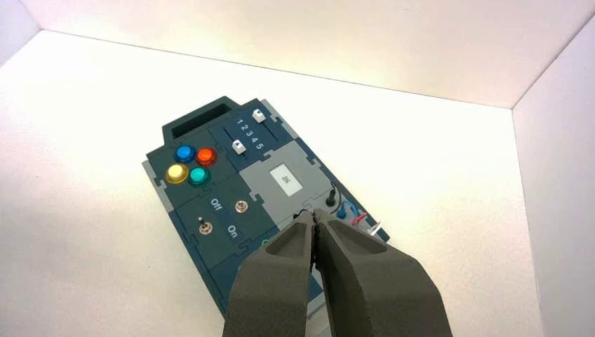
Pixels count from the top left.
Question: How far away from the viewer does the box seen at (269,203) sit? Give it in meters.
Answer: 0.408

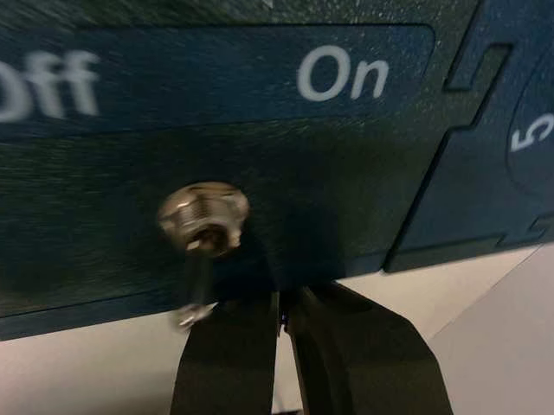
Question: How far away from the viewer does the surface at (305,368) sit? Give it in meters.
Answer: 0.110

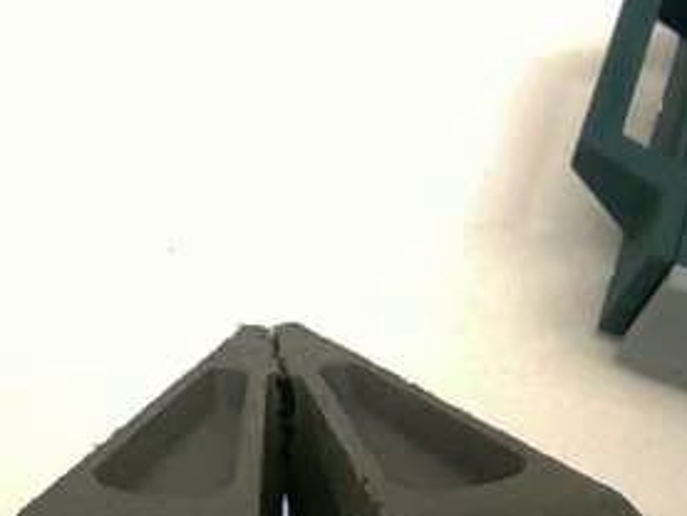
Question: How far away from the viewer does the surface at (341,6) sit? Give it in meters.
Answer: 0.594

